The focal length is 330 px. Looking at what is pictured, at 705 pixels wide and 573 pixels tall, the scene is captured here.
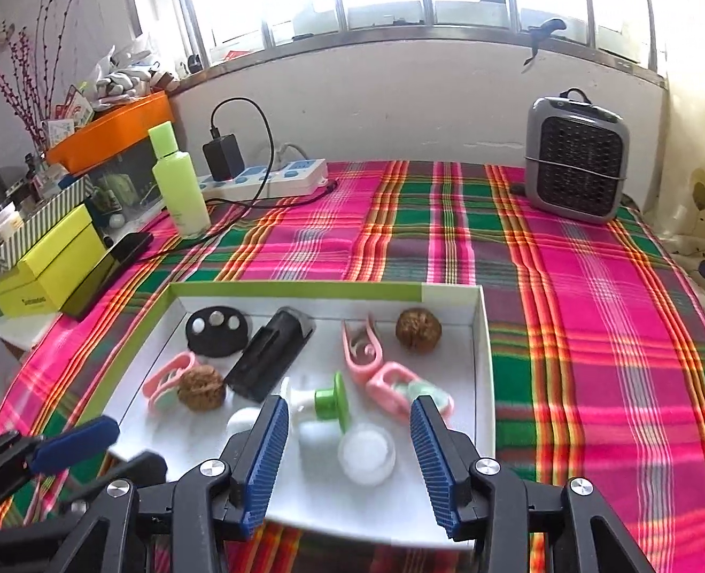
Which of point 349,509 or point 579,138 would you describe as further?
point 579,138

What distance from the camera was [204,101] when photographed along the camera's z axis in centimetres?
53.3

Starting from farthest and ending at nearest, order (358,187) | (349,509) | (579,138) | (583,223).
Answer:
1. (358,187)
2. (583,223)
3. (579,138)
4. (349,509)

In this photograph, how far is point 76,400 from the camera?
0.205 metres

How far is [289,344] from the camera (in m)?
0.202

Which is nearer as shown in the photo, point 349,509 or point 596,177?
point 349,509

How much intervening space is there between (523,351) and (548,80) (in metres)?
0.471

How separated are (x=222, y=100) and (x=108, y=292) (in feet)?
1.387

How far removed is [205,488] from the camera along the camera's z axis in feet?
0.205

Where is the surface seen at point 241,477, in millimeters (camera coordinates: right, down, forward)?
(-28, 47, 69)

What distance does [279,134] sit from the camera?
1.835 ft

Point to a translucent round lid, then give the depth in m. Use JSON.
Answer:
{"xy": [366, 454], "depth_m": 0.139}

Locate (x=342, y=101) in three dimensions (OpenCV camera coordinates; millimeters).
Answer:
(-16, -319, 502)

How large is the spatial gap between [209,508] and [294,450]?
111mm

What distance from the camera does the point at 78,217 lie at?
1.204 feet

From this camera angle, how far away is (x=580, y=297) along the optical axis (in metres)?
0.217

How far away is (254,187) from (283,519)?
0.405 meters

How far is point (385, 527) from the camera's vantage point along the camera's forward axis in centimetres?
12.3
